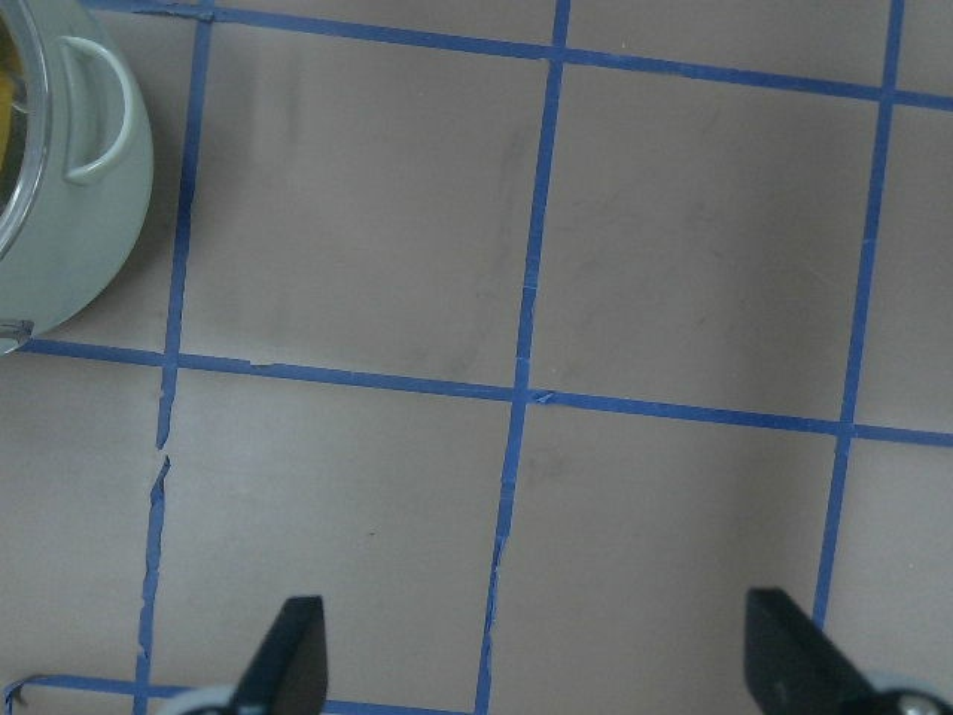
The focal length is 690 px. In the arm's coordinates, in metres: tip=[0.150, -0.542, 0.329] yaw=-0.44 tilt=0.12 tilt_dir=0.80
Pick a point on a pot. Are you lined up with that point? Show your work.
Pot: pixel (75, 122)
Going straight down, the gripper lands at: (483, 448)
Gap right in the picture: about -0.207 m
Gap up in the picture: about 0.187 m
Picture right, in the arm's axes = (cos(yaw), sin(yaw)) = (cos(-0.44), sin(-0.44)) = (0.905, -0.426)
Picture up, in the arm's axes = (-sin(yaw), cos(yaw)) = (0.426, 0.905)
Move = gap right * picture right + gap up * picture up = -0.207 * (0.905, -0.426) + 0.187 * (0.426, 0.905) = (-0.108, 0.257) m
New position = tip + move = (0.150, -0.542) + (-0.108, 0.257) = (0.042, -0.285) m
Length of the move = sqrt((-0.108)^2 + 0.257^2) = 0.279 m
Lined up (within 0.02 m)? 0.279 >= 0.02, so no
